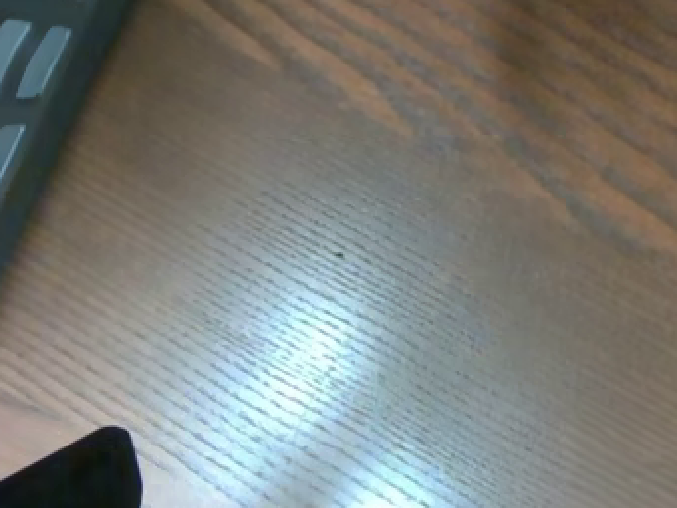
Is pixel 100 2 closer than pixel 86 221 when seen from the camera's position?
Yes

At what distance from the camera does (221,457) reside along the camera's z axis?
29.4cm

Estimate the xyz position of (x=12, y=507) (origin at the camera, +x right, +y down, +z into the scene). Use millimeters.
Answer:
(-35, 28, 77)

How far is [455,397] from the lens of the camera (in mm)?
266

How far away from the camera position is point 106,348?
29.6 cm

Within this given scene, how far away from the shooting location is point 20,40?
20.2cm

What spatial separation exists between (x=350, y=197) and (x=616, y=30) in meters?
0.12

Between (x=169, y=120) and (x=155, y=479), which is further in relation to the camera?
(x=155, y=479)

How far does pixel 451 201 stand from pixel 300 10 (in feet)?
0.31

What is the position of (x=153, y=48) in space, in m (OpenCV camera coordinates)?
(-0.072, -0.082, 0.268)

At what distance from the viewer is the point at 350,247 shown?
0.26 metres

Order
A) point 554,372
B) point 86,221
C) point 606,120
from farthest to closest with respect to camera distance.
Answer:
point 86,221 → point 554,372 → point 606,120

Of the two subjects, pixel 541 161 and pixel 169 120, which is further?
pixel 169 120

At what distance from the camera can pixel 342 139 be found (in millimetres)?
257

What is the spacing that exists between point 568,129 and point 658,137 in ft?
0.11

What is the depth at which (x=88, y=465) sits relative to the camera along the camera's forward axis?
90mm

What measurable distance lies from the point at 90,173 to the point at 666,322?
0.795 feet

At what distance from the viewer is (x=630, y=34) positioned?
0.23 m

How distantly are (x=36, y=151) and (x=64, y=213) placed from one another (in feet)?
0.12

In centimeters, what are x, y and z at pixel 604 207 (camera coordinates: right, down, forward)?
(10.4, -1.8, 23.9)

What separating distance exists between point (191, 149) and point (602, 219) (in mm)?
167

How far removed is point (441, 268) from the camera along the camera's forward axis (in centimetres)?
25.7

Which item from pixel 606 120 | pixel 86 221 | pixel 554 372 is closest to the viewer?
pixel 606 120
